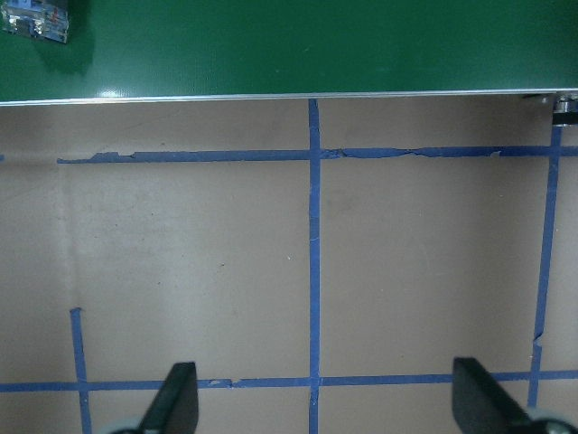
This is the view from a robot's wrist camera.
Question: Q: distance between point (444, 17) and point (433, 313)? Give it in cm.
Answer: 28.2

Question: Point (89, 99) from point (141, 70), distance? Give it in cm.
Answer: 4.7

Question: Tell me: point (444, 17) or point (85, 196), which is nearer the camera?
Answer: point (444, 17)

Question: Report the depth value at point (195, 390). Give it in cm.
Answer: 14.4

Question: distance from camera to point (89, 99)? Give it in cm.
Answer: 33.0

